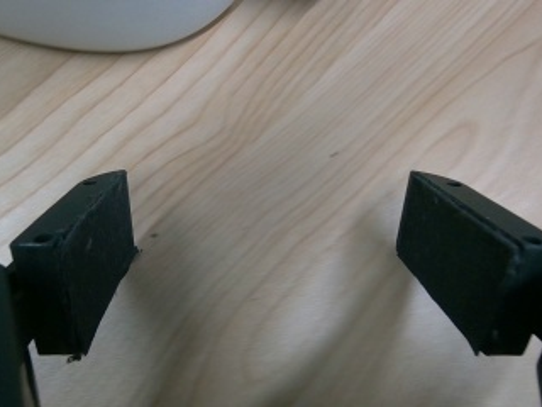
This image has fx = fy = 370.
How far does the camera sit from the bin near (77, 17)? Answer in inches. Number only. 4.5
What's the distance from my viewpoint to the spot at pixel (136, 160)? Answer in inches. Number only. 4.4
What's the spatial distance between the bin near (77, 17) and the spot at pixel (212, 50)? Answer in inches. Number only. 1.8
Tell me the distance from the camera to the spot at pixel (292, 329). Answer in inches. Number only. 3.8
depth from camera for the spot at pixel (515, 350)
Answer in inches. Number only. 2.9
